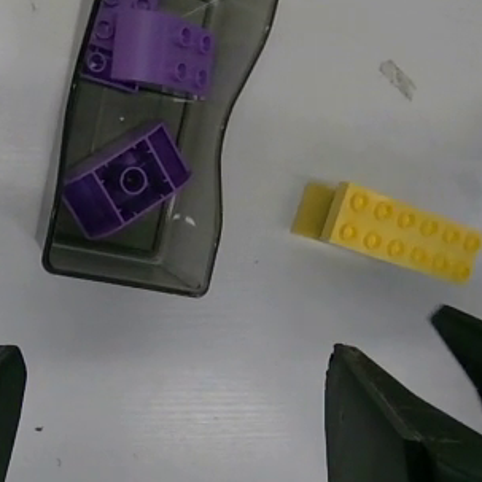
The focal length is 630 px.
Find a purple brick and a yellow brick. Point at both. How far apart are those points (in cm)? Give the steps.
Purple brick: pixel (139, 169), depth ≈ 29.6 cm
Yellow brick: pixel (369, 223), depth ≈ 31.9 cm
Offset across the image ≈ 11.9 cm
Depth offset = 31.9 - 29.6 = 2.3 cm
Total distance = sqrt(offset across the image^2 + depth offset^2) = sqrt(11.9^2 + 2.3^2) = 12.1 cm
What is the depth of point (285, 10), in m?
0.35
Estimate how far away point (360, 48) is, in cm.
36.8
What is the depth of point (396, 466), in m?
0.09
